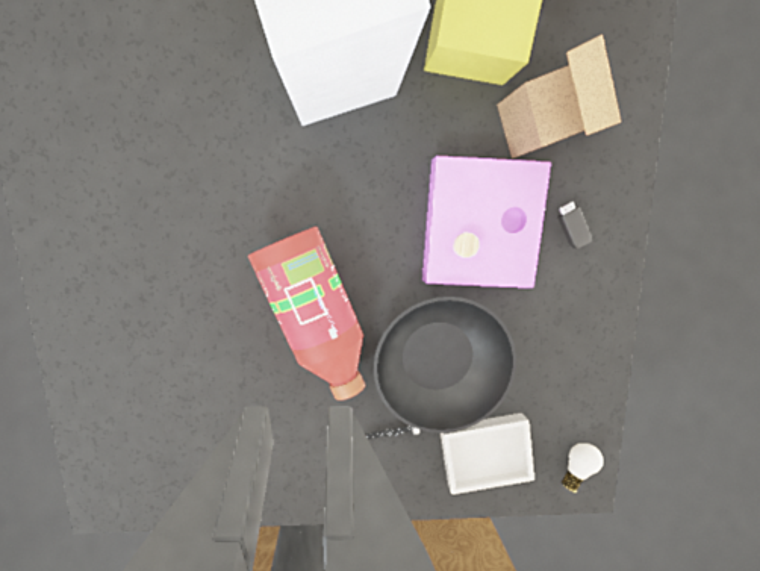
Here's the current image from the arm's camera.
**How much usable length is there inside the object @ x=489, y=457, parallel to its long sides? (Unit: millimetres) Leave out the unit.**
77

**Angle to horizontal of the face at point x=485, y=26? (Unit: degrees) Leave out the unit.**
0

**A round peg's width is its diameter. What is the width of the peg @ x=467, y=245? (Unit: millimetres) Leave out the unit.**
21

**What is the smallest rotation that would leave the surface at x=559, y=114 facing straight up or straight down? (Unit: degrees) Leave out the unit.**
0

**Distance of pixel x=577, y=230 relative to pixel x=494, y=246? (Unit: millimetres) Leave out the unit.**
81

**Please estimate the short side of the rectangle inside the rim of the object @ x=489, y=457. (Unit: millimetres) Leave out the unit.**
59

